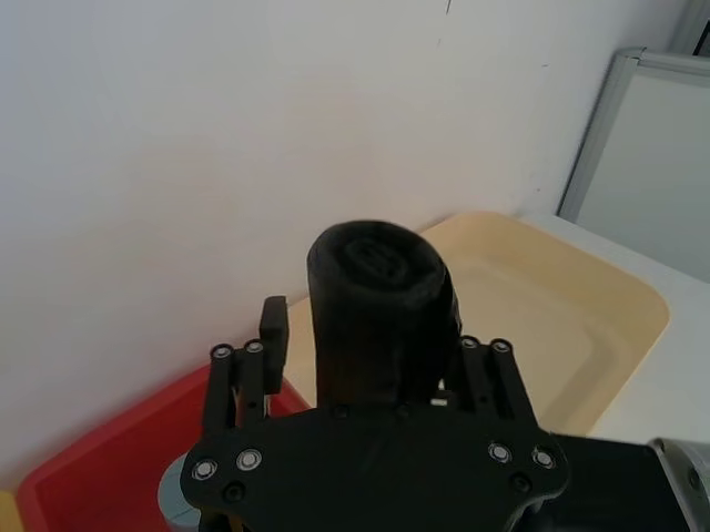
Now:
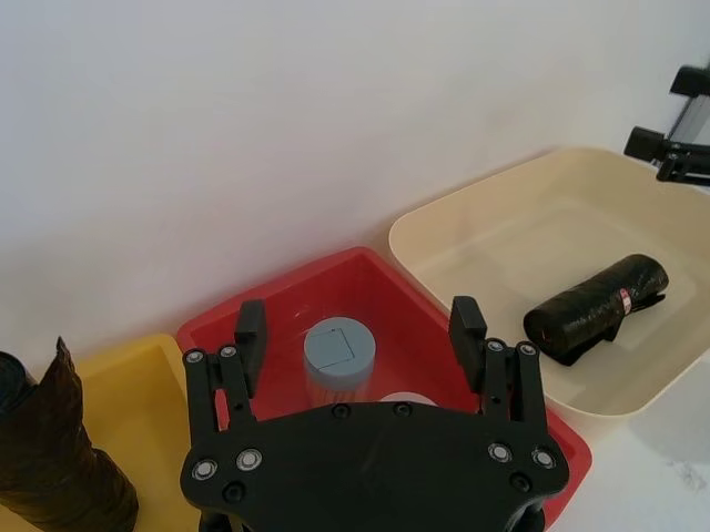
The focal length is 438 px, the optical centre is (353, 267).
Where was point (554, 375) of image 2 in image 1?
hidden
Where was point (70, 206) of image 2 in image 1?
out of view
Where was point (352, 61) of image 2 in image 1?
[197, 175]
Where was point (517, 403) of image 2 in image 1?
on the gripper
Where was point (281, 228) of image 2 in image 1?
[146, 346]
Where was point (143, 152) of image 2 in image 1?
out of view
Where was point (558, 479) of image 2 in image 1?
on the gripper
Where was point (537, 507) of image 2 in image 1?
on the gripper
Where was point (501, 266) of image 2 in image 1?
hidden
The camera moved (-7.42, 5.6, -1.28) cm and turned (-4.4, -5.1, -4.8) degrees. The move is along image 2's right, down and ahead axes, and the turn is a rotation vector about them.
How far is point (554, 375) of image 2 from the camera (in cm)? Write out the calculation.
Same point in image 1: hidden, so can't triangulate
Estimated depth ≈ 41.2 cm
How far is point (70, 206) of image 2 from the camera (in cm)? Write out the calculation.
Same point in image 1: out of view, so can't triangulate
Estimated depth ≈ 25.8 cm
